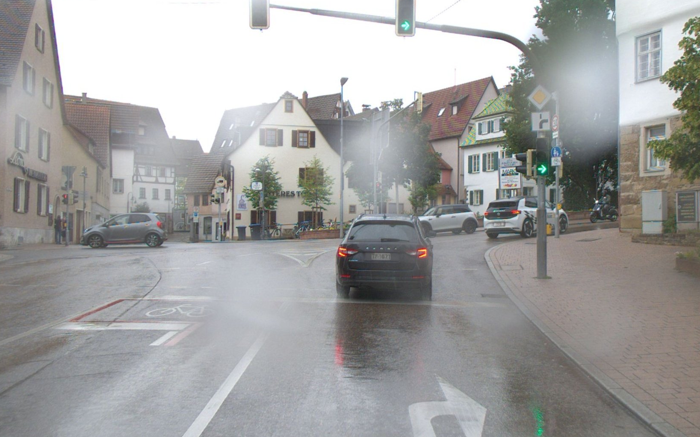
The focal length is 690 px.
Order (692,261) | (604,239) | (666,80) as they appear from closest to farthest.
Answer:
(666,80)
(692,261)
(604,239)

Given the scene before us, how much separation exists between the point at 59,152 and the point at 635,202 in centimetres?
3634

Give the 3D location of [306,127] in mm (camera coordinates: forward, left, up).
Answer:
(55033, 3425, 6927)

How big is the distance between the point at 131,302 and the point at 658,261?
1237 centimetres

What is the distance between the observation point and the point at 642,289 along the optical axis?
12.6 meters

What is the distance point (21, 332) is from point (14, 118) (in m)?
31.5

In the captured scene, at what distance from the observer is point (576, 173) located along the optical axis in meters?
45.5

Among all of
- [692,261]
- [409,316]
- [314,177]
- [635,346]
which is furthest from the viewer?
[314,177]

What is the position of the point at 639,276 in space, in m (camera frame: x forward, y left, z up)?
(15.08, -6.43, -1.22)

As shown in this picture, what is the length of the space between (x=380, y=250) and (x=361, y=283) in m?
0.63

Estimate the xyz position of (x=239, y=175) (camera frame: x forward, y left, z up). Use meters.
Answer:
(53.95, 8.53, 3.20)

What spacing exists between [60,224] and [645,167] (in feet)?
111

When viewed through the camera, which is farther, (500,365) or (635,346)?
(635,346)

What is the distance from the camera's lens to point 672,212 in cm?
2297

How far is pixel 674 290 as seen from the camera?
12284 mm

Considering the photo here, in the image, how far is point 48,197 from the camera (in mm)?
43031

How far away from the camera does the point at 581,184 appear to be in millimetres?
47359

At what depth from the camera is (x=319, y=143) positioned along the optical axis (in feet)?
181

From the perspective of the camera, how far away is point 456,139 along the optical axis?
76.2m

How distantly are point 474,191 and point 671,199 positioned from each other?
43.9 m

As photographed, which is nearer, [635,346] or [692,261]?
[635,346]

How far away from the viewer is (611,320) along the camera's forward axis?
9.88 metres
